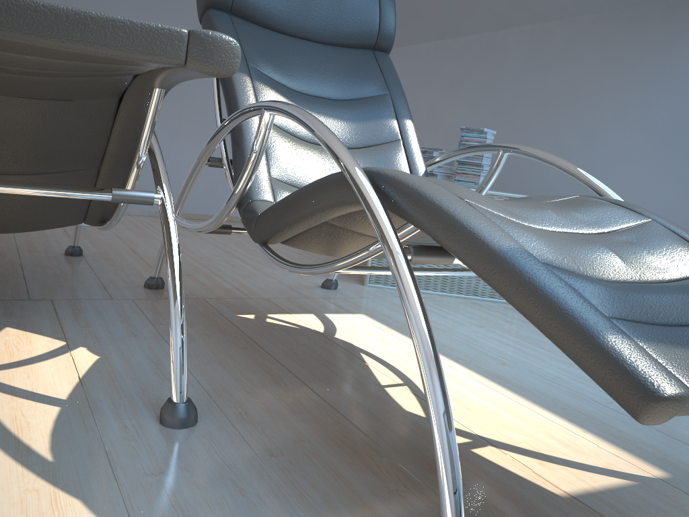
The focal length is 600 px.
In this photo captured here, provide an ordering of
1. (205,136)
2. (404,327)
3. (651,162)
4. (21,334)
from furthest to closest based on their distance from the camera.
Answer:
(205,136) → (651,162) → (404,327) → (21,334)

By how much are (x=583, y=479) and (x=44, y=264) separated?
6.91ft

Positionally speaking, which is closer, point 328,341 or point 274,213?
point 274,213

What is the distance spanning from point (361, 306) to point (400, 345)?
49cm

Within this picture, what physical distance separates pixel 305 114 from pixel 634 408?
812mm

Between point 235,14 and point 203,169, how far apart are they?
101 inches

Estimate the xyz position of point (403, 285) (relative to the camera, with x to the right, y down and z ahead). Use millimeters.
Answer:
(89, 40, 902)

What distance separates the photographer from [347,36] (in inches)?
84.7

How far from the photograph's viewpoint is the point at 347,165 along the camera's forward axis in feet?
3.45

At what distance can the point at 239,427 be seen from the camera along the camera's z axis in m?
1.20

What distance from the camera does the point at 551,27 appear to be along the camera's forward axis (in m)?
3.44

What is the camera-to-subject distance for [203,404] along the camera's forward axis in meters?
1.29

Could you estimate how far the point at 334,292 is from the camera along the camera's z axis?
257cm

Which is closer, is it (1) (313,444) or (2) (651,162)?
(1) (313,444)

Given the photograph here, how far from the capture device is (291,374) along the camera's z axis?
1535 mm

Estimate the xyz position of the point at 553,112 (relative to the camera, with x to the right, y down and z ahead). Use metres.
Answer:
(1.19, -0.83, 3.41)

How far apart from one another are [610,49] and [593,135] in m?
0.44

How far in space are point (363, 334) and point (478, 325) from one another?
1.87 ft

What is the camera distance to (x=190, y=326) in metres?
1.83

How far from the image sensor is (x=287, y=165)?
5.69ft

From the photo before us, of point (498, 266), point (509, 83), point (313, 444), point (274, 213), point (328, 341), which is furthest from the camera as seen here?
point (509, 83)

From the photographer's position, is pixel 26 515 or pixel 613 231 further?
pixel 613 231

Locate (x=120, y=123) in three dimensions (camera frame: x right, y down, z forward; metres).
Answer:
(-0.50, -0.30, 1.34)
